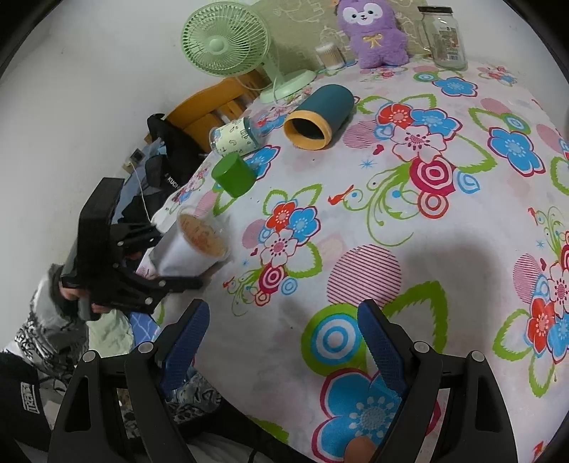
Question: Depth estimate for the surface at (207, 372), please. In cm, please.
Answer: 19 centimetres.

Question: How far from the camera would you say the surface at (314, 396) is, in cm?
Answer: 13 centimetres.

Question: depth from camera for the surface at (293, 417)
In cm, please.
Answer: 13 centimetres.

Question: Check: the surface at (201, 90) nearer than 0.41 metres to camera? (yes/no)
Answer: No.

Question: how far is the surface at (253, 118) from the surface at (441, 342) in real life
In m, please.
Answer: 0.56 metres.

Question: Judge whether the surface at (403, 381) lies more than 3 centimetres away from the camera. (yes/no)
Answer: Yes.

